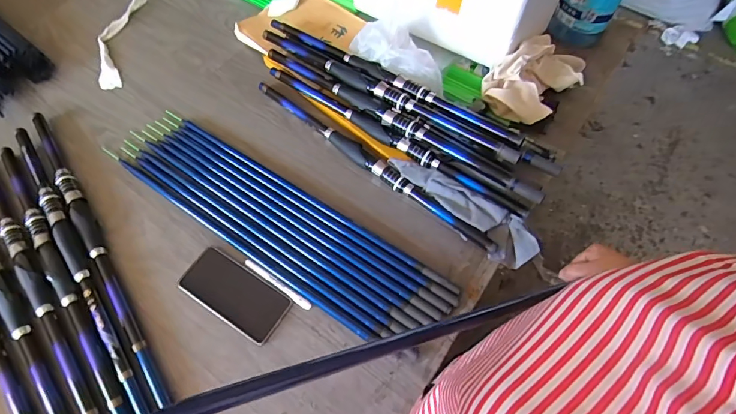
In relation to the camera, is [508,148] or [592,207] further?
[592,207]

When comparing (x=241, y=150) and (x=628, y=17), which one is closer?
(x=241, y=150)

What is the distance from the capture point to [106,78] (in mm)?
809

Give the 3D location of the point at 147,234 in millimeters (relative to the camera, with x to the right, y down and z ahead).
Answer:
(-349, 44, 652)

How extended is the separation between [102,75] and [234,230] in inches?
18.45

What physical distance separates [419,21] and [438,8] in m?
0.042

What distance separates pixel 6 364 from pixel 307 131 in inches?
21.56

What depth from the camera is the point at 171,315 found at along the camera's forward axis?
589 millimetres

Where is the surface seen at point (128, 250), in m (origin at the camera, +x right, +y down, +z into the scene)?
(-0.371, 0.067, 0.638)

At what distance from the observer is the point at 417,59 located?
0.712 meters

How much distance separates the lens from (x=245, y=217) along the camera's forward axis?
0.660 meters

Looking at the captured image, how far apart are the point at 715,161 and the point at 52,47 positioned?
7.226ft

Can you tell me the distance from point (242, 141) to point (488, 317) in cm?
52.4

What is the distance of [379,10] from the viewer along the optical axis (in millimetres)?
792

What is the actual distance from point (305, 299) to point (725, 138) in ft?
6.488

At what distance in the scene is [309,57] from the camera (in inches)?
30.29

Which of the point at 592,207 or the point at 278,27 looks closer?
the point at 278,27

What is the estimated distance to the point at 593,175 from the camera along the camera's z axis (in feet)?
5.403

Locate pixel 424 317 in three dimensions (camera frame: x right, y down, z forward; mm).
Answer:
(77, 153, 580)

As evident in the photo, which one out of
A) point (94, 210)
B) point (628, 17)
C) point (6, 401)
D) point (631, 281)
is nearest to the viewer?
point (631, 281)

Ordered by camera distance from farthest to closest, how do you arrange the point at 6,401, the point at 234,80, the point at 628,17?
the point at 628,17 > the point at 234,80 > the point at 6,401

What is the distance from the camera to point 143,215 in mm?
668

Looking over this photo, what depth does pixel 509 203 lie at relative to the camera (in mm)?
633
